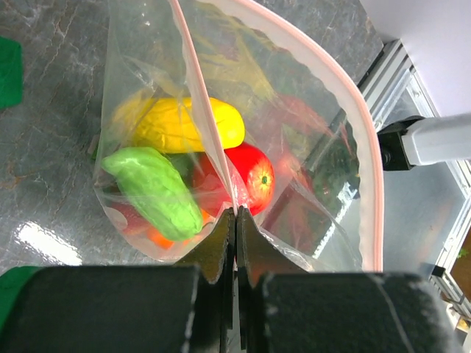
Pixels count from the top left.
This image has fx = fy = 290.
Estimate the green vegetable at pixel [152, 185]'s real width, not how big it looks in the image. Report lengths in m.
0.047 m
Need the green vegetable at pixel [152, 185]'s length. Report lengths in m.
0.094 m
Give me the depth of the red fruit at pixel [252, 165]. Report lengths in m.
0.267 m
